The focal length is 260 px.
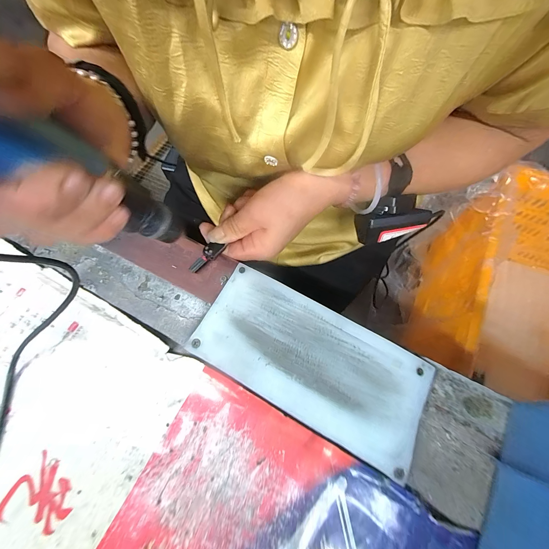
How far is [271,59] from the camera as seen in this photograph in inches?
6.64

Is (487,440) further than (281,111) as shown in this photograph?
Yes

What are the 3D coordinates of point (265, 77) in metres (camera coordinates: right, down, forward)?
(-0.006, -0.137, 0.178)

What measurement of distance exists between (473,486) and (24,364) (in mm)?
388

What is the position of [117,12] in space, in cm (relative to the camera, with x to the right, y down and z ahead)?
(-10.0, -16.8, 16.4)

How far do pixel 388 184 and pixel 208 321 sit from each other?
8.18 inches

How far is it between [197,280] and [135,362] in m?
0.090

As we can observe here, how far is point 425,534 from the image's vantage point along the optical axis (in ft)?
0.599

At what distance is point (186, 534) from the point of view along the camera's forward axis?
0.618 ft

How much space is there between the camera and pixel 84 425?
0.697 ft

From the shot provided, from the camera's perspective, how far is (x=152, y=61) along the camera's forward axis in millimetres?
169

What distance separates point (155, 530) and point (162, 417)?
0.074m

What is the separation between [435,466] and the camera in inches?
7.81

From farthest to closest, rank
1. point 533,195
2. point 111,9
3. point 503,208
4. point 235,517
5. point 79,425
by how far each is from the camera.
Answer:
point 533,195
point 503,208
point 79,425
point 235,517
point 111,9

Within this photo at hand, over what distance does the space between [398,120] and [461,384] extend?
0.214 m

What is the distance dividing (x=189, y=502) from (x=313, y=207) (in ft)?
0.829

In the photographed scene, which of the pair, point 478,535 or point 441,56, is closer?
point 441,56

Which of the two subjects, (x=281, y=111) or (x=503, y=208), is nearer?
(x=281, y=111)

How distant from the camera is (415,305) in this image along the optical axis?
2.037ft

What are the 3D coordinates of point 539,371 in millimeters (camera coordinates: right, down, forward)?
(587, 215, 568)

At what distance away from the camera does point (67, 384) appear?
22.6 cm

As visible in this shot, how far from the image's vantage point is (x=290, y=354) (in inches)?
8.77

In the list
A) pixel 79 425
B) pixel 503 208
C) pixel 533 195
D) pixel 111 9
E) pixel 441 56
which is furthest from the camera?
pixel 533 195
